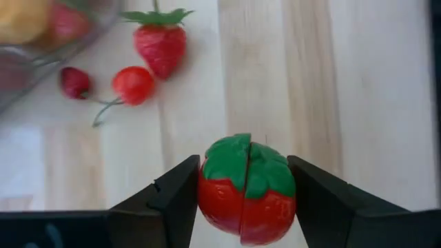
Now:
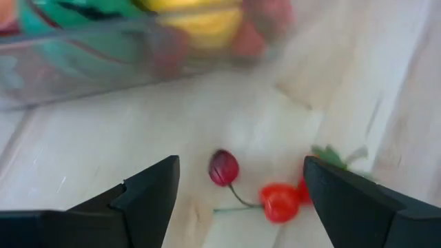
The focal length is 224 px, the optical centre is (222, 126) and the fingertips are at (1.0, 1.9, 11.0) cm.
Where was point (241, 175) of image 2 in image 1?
[99, 84]
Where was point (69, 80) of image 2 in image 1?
out of view
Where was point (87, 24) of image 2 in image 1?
out of view
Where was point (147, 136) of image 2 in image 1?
out of view
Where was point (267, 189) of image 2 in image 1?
[114, 78]
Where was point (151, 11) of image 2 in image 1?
out of view
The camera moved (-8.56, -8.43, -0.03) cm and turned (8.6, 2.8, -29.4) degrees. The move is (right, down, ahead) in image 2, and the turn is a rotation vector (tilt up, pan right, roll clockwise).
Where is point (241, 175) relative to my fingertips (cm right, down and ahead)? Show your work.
Match in image 1: (99, 84)
Lens distortion: small
With the camera's turn undone = (99, 84) rotated by (-8.6, -2.8, 29.4) degrees = (118, 59)
Parallax in x = 118 - 241 = -123 px
Pixels from centre = 118 - 222 = -104 px
Depth = (focal length × move right - pixels from centre × move ahead) / parallax = (224 × (-8.56) - (-104) × (-0.03)) / (-123) = (-1917.44 - 3.12) / (-123) = -1920.56 / (-123) = 15.6 cm
Right of the camera = (x - centre x) × depth / focal length = (241 - 222) × 15.6 / 224 = 1.3 cm
Down from the camera = (y - centre y) × depth / focal length = (175 - 126) × 15.6 / 224 = 3.4 cm
Offset = (right, down, depth) - fingertips = (1.3, 3.4, 15.6) - (1.0, 1.9, 11.0) = (0.3, 1.5, 4.6) cm
Between the fingers? no
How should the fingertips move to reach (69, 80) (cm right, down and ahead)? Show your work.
Match in image 1: out of view, so can't triangulate
Estimated depth ≈ 14.2 cm
Right of the camera = (x - centre x) × depth / focal length = (69 - 222) × 14.2 / 224 = -9.7 cm
Down from the camera = (y - centre y) × depth / focal length = (80 - 126) × 14.2 / 224 = -2.9 cm
Offset = (right, down, depth) - fingertips = (-9.7, -2.9, 14.2) - (1.0, 1.9, 11.0) = (-10.7, -4.8, 3.2) cm
Between the fingers? no
